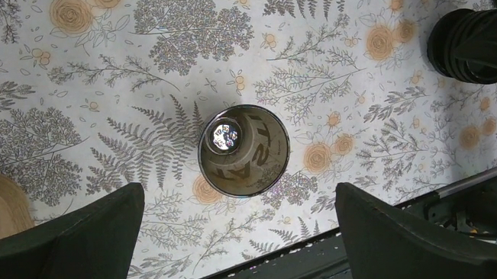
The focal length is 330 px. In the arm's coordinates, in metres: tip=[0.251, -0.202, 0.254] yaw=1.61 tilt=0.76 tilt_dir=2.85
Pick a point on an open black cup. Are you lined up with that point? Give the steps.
Open black cup: at (243, 150)
Going straight down, the gripper lands at: (181, 126)
Error right in the image ≈ 0.070 m
Error up in the image ≈ -0.029 m
Image right, in the arm's axes = (cos(yaw), sin(yaw)) = (cos(1.61), sin(1.61)) = (-0.039, 0.999)
Image up, in the arm's axes = (-sin(yaw), cos(yaw)) = (-0.999, -0.039)
Move = error right × image right + error up × image up = 0.070 × (-0.039, 0.999) + (-0.029) × (-0.999, -0.039) = (0.026, 0.071) m
New position = tip + move = (0.251, -0.202) + (0.026, 0.071) = (0.277, -0.131) m
Distance to move = √(0.026² + 0.071²) = 0.076 m
Lined up (within 0.02 m)? 0.076 ≥ 0.02, so no
